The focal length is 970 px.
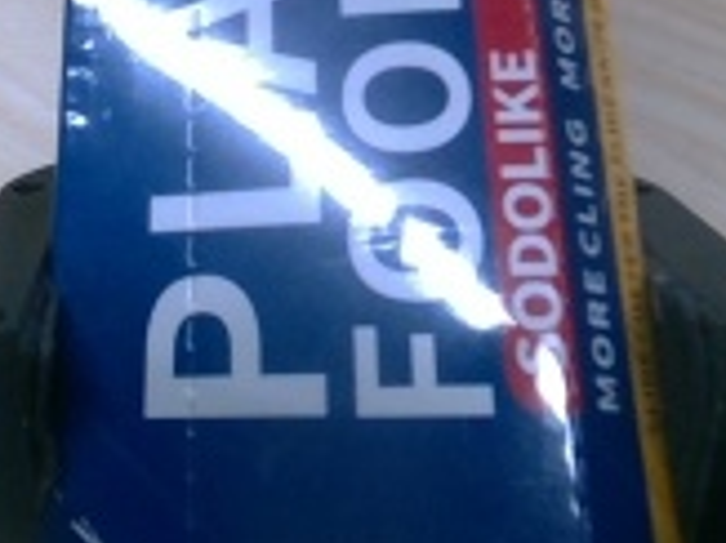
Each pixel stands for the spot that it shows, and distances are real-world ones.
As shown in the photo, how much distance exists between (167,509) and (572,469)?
1.16 inches

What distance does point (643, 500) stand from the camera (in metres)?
0.07

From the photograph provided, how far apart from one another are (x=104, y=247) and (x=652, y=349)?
0.04 m

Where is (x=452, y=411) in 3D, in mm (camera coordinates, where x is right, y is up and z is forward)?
(6, -10, 74)

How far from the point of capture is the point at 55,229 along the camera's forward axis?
0.08 metres

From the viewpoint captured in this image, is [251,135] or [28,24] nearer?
[251,135]

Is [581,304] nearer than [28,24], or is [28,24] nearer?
[581,304]

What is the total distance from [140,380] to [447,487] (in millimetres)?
25

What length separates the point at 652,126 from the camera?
0.631ft

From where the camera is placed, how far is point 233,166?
8.0 centimetres

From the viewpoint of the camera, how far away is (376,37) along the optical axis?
8.1cm

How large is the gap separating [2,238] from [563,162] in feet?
0.16

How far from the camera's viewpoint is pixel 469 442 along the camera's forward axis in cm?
7.3

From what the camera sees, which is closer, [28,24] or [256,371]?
[256,371]

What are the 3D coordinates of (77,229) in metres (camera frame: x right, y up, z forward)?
(-0.024, 0.004, 0.079)

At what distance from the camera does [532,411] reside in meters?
0.07

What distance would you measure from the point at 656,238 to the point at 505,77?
0.02 metres

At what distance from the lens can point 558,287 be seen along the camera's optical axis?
7.6 cm

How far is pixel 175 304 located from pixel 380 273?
0.02 m

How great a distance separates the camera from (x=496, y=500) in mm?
72

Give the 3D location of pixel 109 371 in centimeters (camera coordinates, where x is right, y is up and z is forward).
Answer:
(-2.0, -0.8, 7.6)
